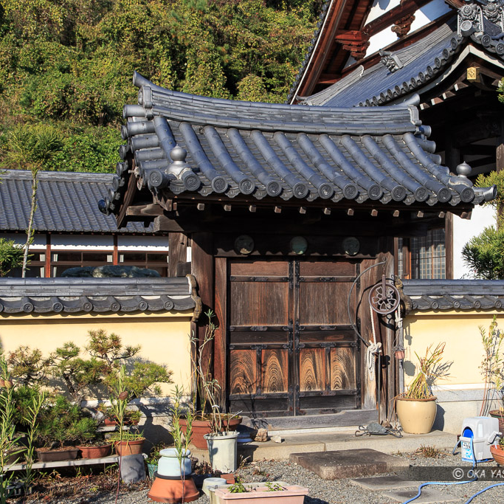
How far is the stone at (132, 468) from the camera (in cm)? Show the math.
Opposite edges: (132, 454), (132, 483)
Actual size ≈ 29.7 cm
Apparent size = 483 - 454 = 29 px
Focal length ≈ 710 px
Depth = focal length · actual size / apparent size = 710 · 29.7 / 29 = 727.1 cm
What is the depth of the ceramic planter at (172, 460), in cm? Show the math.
Opposite edges: (157, 462), (191, 462)
Actual size ≈ 31.9 cm
Apparent size = 191 - 157 = 34 px
Depth = focal length · actual size / apparent size = 710 · 31.9 / 34 = 666.1 cm
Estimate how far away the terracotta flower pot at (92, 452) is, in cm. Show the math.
Opposite edges: (79, 450), (111, 447)
Actual size ≈ 33.5 cm
Apparent size = √((111 - 79)² + (450 - 447)²) = 32 px
Depth = focal length · actual size / apparent size = 710 · 33.5 / 32 = 743.3 cm
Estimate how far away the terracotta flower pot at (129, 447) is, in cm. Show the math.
Opposite edges: (113, 444), (144, 441)
Actual size ≈ 31.8 cm
Apparent size = √((144 - 113)² + (444 - 441)²) = 31 px
Depth = focal length · actual size / apparent size = 710 · 31.8 / 31 = 728.3 cm
